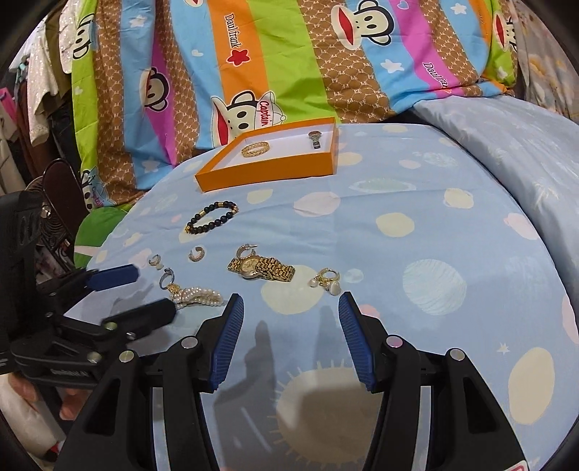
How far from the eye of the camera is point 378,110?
42.7 cm

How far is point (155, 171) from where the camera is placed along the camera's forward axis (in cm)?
64.3

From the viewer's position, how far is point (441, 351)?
0.326 ft

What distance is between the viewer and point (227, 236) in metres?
0.234

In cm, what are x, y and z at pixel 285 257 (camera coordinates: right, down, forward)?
(-0.4, 1.2, 19.0)

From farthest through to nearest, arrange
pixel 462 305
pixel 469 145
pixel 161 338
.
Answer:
pixel 469 145
pixel 161 338
pixel 462 305

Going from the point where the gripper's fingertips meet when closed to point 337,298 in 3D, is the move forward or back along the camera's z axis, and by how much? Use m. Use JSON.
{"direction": "forward", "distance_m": 0.019}

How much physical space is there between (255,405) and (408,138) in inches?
16.16

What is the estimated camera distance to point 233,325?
0.330 feet

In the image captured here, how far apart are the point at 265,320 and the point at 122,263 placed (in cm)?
25.8

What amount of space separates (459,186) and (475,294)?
0.145 metres

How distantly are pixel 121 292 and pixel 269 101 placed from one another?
1.833 ft

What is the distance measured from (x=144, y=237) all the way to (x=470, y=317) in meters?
0.397

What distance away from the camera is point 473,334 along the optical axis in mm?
97

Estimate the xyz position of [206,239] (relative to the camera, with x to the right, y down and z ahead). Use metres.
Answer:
(-0.096, -0.005, 0.242)

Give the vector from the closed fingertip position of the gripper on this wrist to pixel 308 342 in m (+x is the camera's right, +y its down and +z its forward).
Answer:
(0.010, 0.026, 0.002)

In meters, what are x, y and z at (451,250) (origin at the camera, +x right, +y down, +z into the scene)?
(0.128, 0.005, 0.147)

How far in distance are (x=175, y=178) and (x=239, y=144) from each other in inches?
6.58

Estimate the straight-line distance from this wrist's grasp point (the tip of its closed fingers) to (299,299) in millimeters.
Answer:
28

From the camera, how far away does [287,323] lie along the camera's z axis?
145 millimetres

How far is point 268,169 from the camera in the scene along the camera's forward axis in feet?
0.934

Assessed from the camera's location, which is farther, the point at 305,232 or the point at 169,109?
the point at 169,109

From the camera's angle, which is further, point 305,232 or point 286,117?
point 286,117

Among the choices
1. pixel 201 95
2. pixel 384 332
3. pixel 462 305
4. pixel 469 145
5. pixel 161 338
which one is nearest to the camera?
pixel 384 332

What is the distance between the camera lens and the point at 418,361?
0.203ft

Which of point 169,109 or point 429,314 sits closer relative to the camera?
point 429,314

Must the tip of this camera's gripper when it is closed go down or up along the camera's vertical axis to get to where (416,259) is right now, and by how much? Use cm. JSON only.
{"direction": "up", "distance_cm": 2.4}
